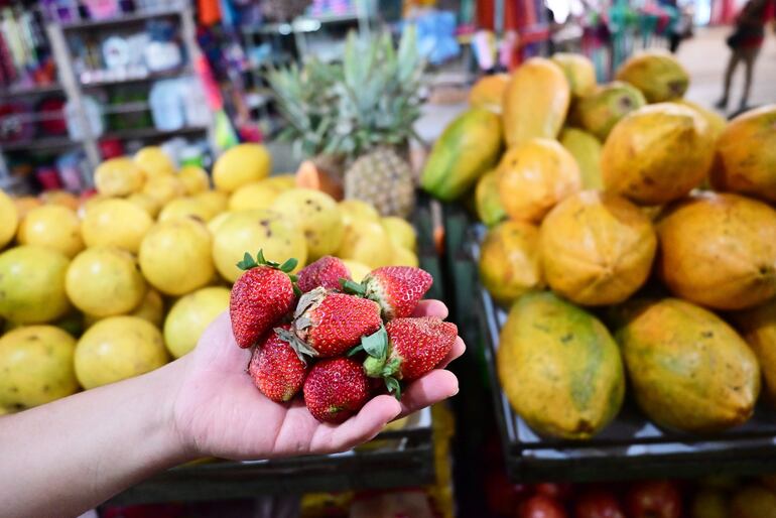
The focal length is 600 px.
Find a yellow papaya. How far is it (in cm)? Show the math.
Pixel: (687, 366)
Opposite edges: (623, 308), (748, 418)
Size in the image = √((748 - 623)² + (418 - 308)²) = 167 px
Physical size ≈ 16.6 cm
Distance from the camera = focal length × physical size / size in the image = 600 × 16.6 / 167 = 59.6 cm
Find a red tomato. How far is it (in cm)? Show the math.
Pixel: (653, 500)
Opposite edges: (625, 500), (680, 500)
Size in the image = 680 - 625 = 55 px
Physical size ≈ 6.9 cm
Distance from the camera = focal length × physical size / size in the image = 600 × 6.9 / 55 = 75.3 cm
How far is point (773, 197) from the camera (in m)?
0.64
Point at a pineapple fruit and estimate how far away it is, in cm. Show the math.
Pixel: (356, 120)
Opposite edges: (352, 33), (360, 199)
Size in the image = √((360 - 352)² + (199 - 33)²) = 166 px
Physical size ≈ 31.6 cm
Distance from the camera = focal length × physical size / size in the image = 600 × 31.6 / 166 = 114.2 cm
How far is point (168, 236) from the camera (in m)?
0.68
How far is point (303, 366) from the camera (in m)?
0.48
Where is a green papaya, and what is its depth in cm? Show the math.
Pixel: (559, 367)
Opposite edges: (521, 296), (595, 433)
Size in the image = √((595 - 521)² + (433 - 296)²) = 156 px
Physical size ≈ 16.2 cm
Distance from the camera = focal length × physical size / size in the image = 600 × 16.2 / 156 = 62.3 cm
